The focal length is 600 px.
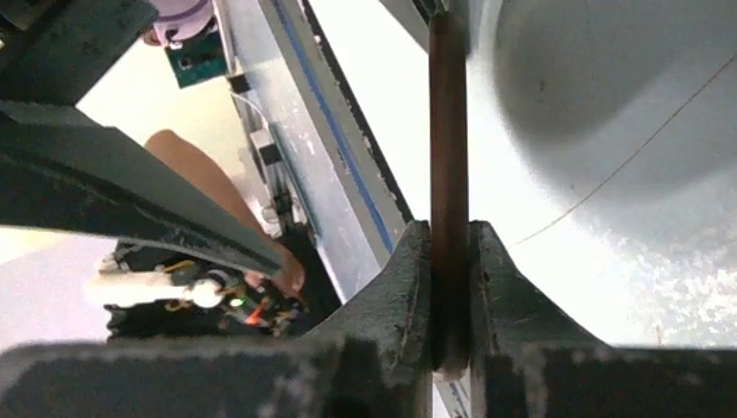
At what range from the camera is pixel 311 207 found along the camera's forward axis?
2.428 feet

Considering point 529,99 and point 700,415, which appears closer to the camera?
point 700,415

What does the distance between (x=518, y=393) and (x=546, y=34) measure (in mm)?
123

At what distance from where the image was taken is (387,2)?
18.3cm

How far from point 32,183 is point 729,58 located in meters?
0.14

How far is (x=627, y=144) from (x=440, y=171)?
0.148ft

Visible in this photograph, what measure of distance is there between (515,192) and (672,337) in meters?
0.07

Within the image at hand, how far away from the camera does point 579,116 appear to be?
0.14 meters

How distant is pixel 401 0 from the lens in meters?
0.17

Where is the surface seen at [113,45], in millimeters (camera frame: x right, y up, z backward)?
(-72, 47, -181)

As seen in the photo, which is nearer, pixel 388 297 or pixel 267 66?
pixel 388 297

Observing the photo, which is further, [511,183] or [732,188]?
[511,183]

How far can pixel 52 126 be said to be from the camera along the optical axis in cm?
15.8

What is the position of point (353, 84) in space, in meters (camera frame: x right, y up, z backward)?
(-0.007, 0.072, -0.345)

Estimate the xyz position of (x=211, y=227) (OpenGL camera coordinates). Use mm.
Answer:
(-42, -4, -172)

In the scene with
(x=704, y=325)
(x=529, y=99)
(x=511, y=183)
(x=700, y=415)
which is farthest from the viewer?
(x=511, y=183)

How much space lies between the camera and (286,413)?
0.03m

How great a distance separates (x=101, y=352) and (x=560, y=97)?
131mm

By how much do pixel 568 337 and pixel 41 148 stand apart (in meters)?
0.12

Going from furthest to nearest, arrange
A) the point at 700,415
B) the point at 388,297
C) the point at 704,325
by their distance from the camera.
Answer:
the point at 704,325
the point at 388,297
the point at 700,415

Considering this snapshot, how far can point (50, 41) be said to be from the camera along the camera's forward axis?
0.15 m

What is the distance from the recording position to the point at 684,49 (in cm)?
10.1

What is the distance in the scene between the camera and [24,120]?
0.495 feet
